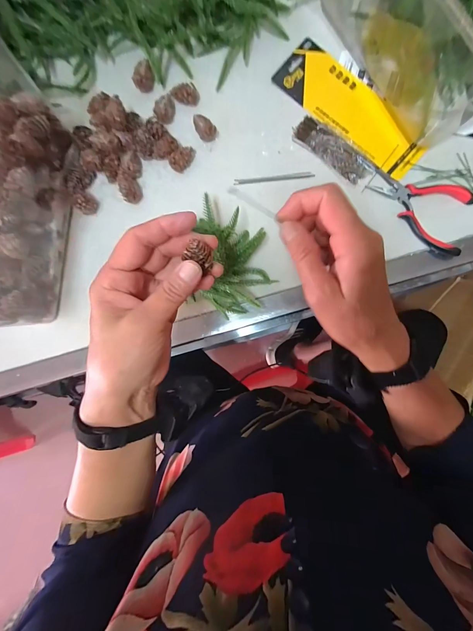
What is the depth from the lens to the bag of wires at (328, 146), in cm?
35.7
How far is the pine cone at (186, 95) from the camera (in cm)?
36.3
